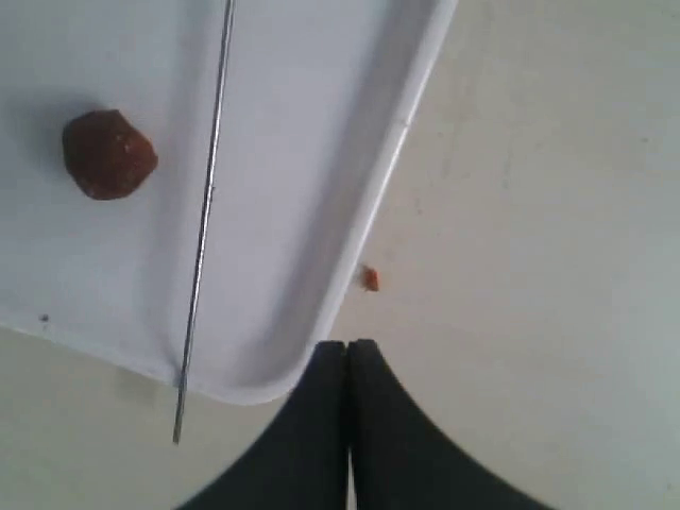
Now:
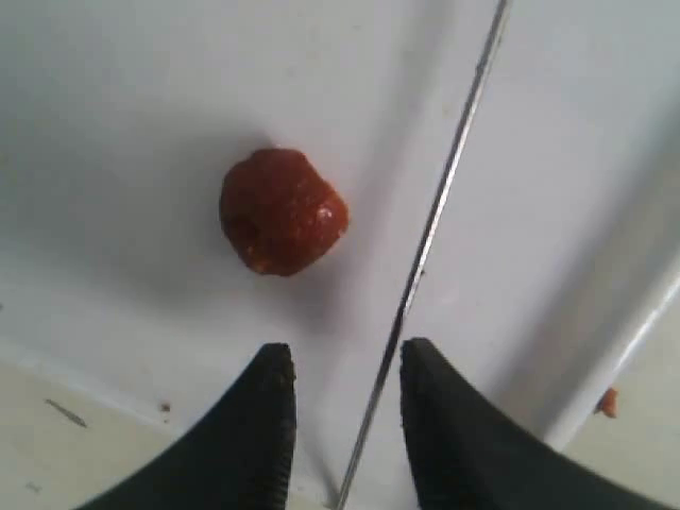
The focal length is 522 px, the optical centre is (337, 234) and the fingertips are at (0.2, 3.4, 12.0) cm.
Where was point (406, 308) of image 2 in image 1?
[207, 215]
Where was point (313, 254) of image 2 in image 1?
[134, 183]
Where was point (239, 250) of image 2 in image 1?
[79, 182]
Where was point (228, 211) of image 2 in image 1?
[67, 154]
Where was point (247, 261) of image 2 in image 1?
[84, 191]
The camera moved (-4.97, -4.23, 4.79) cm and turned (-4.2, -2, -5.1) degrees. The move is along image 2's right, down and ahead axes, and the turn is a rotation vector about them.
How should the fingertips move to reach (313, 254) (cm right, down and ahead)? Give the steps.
In image 1: (134, 183)
Lens distortion: small
Corrected for the turn = (134, 183) rotated by (4.2, 2, 5.1) degrees = (160, 128)
Parallax in x = 160 − 313 = -153 px
Pixels from centre = 160 − 337 = -177 px
Depth = (focal length × move right − pixels from centre × move ahead) / parallax = (522 × (-4.97) − (-177) × 4.79) / (-153) = (-2594.34 − (-847.83)) / (-153) = -1746.51 / (-153) = 11.4 cm
Right of the camera = (x − centre x) × depth / focal length = (313 − 337) × 11.4 / 522 = -0.5 cm
Down from the camera = (y − centre y) × depth / focal length = (254 − 234) × 11.4 / 522 = 0.4 cm
Offset = (right, down, depth) − fingertips = (-0.5, 0.4, 11.4) − (0.2, 3.4, 12.0) = (-0.7, -3.0, -0.6) cm
Would the fingertips close on that exact spot? no
